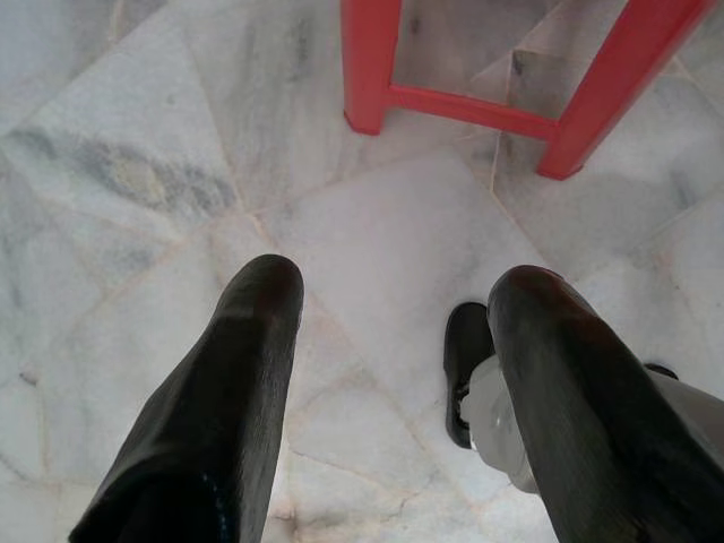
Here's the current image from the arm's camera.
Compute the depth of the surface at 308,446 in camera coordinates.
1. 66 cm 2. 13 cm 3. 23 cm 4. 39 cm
1
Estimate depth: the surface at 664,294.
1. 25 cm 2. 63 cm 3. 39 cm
2
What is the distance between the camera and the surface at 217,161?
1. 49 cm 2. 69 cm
2
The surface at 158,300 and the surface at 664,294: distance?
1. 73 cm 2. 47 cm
1
